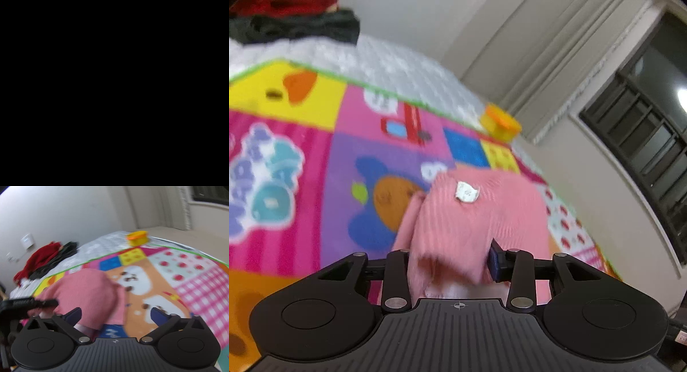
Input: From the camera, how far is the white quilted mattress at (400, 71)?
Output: 56.0 centimetres, roughly.
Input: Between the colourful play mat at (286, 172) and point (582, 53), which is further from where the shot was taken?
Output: I'd go with point (582, 53).
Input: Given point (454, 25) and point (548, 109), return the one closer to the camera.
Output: Point (454, 25).
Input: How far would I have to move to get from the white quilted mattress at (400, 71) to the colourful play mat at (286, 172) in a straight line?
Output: approx 51.9 centimetres
